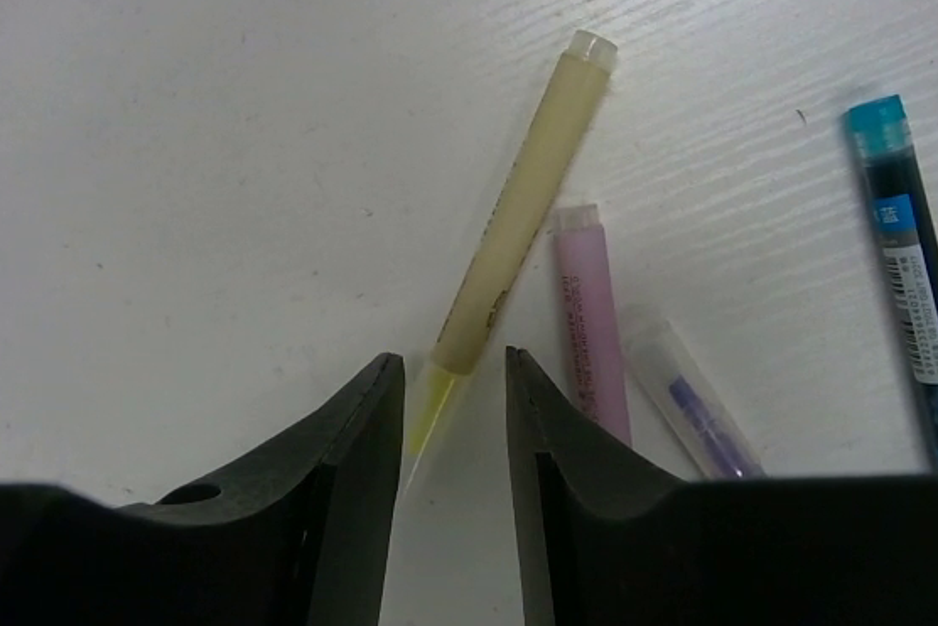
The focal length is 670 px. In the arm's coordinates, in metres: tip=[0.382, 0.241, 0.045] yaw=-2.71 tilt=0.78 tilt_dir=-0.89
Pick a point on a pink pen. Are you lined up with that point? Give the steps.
Pink pen: pixel (587, 321)
Where the gripper would land if lowered vertically: (466, 354)
Error right in the image ≈ 0.029 m
Error up in the image ≈ 0.010 m
Image right, in the arm's axes = (cos(yaw), sin(yaw)) = (cos(-2.71), sin(-2.71)) = (-0.908, -0.418)
Image up, in the arm's axes = (-sin(yaw), cos(yaw)) = (0.418, -0.908)
Move = error right × image right + error up × image up = 0.029 × (-0.908, -0.418) + 0.010 × (0.418, -0.908) = (-0.022, -0.021) m
Goal = tip + move = (0.382, 0.241) + (-0.022, -0.021) = (0.360, 0.220) m
Distance to move = √((-0.022)² + (-0.021)²) = 0.030 m
Lined up (within 0.02 m)? 0.030 ≥ 0.02, so no
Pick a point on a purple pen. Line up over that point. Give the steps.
Purple pen: pixel (695, 412)
Where the gripper would land if lowered vertically: (466, 354)
Error right in the image ≈ 0.052 m
Error up in the image ≈ -0.011 m
Image right, in the arm's axes = (cos(yaw), sin(yaw)) = (cos(-2.71), sin(-2.71)) = (-0.908, -0.418)
Image up, in the arm's axes = (-sin(yaw), cos(yaw)) = (0.418, -0.908)
Move = error right × image right + error up × image up = 0.052 × (-0.908, -0.418) + (-0.011) × (0.418, -0.908) = (-0.052, -0.012) m
Goal = tip + move = (0.382, 0.241) + (-0.052, -0.012) = (0.330, 0.229) m
Distance to move = √((-0.052)² + (-0.012)²) = 0.053 m
Lined up before moving (within 0.02 m)? 0.053 ≥ 0.02, so no
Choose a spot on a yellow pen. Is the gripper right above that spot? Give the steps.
Yellow pen: pixel (517, 218)
Where the gripper would land if lowered vertically: (466, 354)
Error right in the image ≈ 0.013 m
Error up in the image ≈ 0.034 m
Image right, in the arm's axes = (cos(yaw), sin(yaw)) = (cos(-2.71), sin(-2.71)) = (-0.908, -0.418)
Image up, in the arm's axes = (-sin(yaw), cos(yaw)) = (0.418, -0.908)
Move = error right × image right + error up × image up = 0.013 × (-0.908, -0.418) + 0.034 × (0.418, -0.908) = (0.002, -0.036) m
Goal = tip + move = (0.382, 0.241) + (0.002, -0.036) = (0.384, 0.205) m
Distance to move = √(0.002² + (-0.036)²) = 0.036 m
Lined up (within 0.02 m)? 0.036 ≥ 0.02, so no
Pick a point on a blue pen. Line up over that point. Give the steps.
Blue pen: pixel (921, 311)
Where the gripper would land if lowered vertically: (466, 354)
Error right in the image ≈ 0.096 m
Error up in the image ≈ 0.014 m
Image right, in the arm's axes = (cos(yaw), sin(yaw)) = (cos(-2.71), sin(-2.71)) = (-0.908, -0.418)
Image up, in the arm's axes = (-sin(yaw), cos(yaw)) = (0.418, -0.908)
Move = error right × image right + error up × image up = 0.096 × (-0.908, -0.418) + 0.014 × (0.418, -0.908) = (-0.081, -0.053) m
Goal = tip + move = (0.382, 0.241) + (-0.081, -0.053) = (0.301, 0.188) m
Distance to move = √((-0.081)² + (-0.053)²) = 0.097 m
Lined up before moving (within 0.02 m)? 0.097 ≥ 0.02, so no
